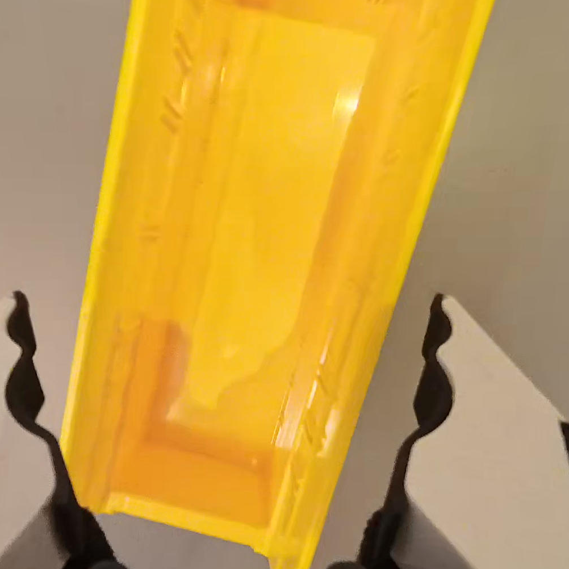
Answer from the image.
> Using depth, how far is the spot at column 229, row 531 from the spot at column 171, row 300 (m)?
0.131 metres
> I need the actual distance from the spot at column 149, row 432 to the spot at column 270, row 371, not the on-screen one. I need it in m.
0.085 metres
> Would you say the spot at column 372, row 492 sits under 0.2 metres away from the camera?
no
> How far apart, point to point, are the spot at column 372, row 492 and the spot at column 18, row 454 (m)?
0.342 metres
